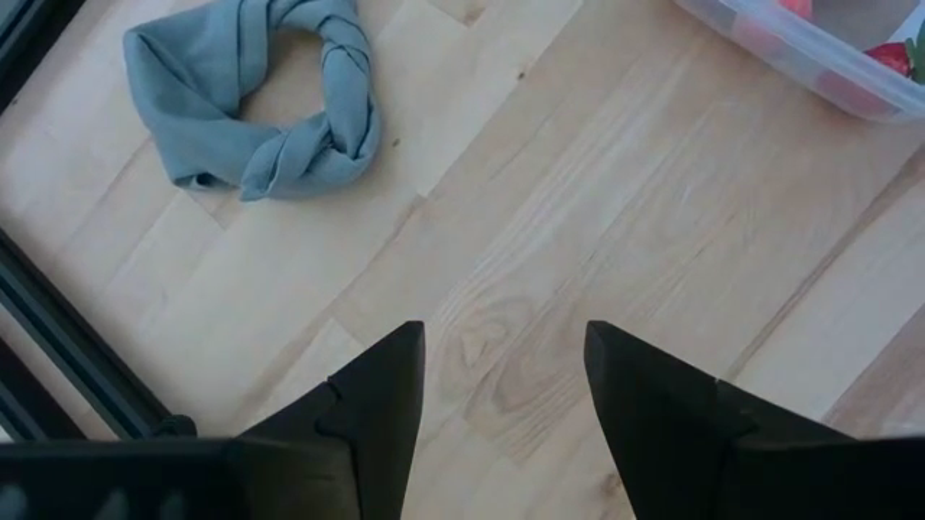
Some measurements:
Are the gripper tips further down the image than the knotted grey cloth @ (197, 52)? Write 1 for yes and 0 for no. 1
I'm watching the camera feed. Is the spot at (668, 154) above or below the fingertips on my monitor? above
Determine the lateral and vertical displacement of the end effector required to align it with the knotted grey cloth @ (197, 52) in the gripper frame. 6.9 inches to the left and 3.2 inches up
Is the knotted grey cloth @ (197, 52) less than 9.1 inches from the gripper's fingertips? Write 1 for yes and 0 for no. 0
